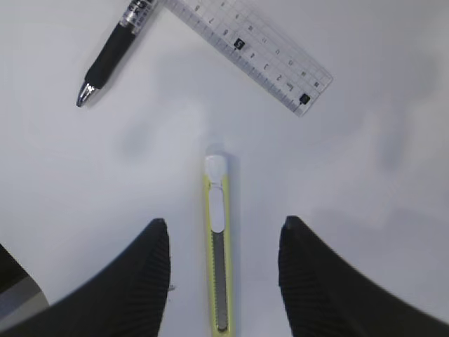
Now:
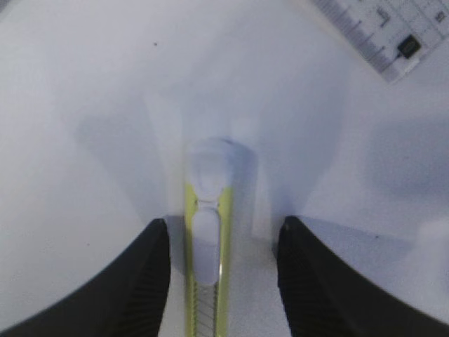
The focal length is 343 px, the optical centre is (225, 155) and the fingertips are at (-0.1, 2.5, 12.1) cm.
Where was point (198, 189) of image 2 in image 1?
[210, 177]
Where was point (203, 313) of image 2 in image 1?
[217, 252]
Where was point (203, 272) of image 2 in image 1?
[215, 224]
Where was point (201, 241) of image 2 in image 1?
[213, 206]
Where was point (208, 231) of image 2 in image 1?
[217, 200]
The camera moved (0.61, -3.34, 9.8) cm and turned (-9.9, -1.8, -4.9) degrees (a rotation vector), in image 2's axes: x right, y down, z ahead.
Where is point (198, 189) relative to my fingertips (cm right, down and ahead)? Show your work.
In image 1: (210, 177)
Lens distortion: small
With the camera's turn undone = (210, 177) rotated by (9.9, 1.8, 4.9) degrees = (221, 117)
Shift in y = 117 − 189 = -72 px
Pixels from centre = 117 − 155 = -38 px
Depth = (focal length × move down − pixels from centre × move ahead) ÷ shift = (343 × (-3.34) − (-38) × 9.8) ÷ (-72) = (-1145.62 − (-372.4)) ÷ (-72) = -773.22 ÷ (-72) = 10.7 cm
Right of the camera = (x − centre x) × depth ÷ focal length = (198 − 225) × 10.7 ÷ 343 = -0.8 cm
Down from the camera = (y − centre y) × depth ÷ focal length = (189 − 155) × 10.7 ÷ 343 = 1.1 cm
From the fingertips = (right, down, depth) − fingertips = (-0.8, 1.1, 10.7) − (-0.1, 2.5, 12.1) = (-0.7, -1.4, -1.4) cm
Between the fingers? no
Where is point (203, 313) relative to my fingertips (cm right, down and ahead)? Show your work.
In image 1: (217, 252)
Lens distortion: small
With the camera's turn undone = (217, 252) rotated by (9.9, 1.8, 4.9) degrees = (222, 190)
Shift in y = 190 − 313 = -123 px
Pixels from centre = 190 − 155 = 35 px
Depth = (focal length × move down − pixels from centre × move ahead) ÷ shift = (343 × (-3.34) − 35 × 9.8) ÷ (-123) = (-1145.62 − 343) ÷ (-123) = -1488.62 ÷ (-123) = 12.1 cm
Right of the camera = (x − centre x) × depth ÷ focal length = (203 − 225) × 12.1 ÷ 343 = -0.8 cm
Down from the camera = (y − centre y) × depth ÷ focal length = (313 − 155) × 12.1 ÷ 343 = 5.6 cm
From the fingertips = (right, down, depth) − fingertips = (-0.8, 5.6, 12.1) − (-0.1, 2.5, 12.1) = (-0.7, 3.1, 0.0) cm
Between the fingers? no
